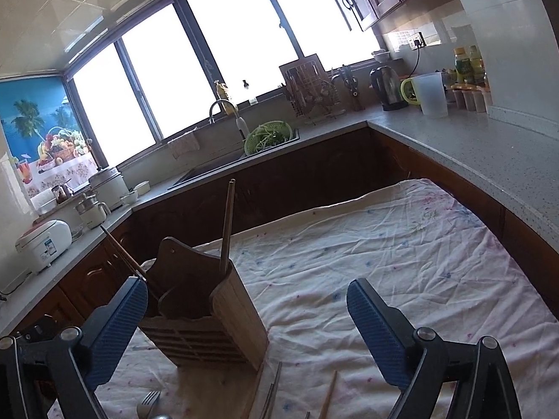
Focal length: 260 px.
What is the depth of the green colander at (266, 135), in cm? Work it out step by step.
Actual size ≈ 29.9 cm
Edge pixels: (244, 144), (291, 127)
Apparent size = √((291 - 244)² + (144 - 127)²) = 50 px
Depth = focal length · actual size / apparent size = 260 · 29.9 / 50 = 155.5 cm
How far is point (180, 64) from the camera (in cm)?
182.5
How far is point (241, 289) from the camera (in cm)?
29.4
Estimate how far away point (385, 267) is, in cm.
34.9
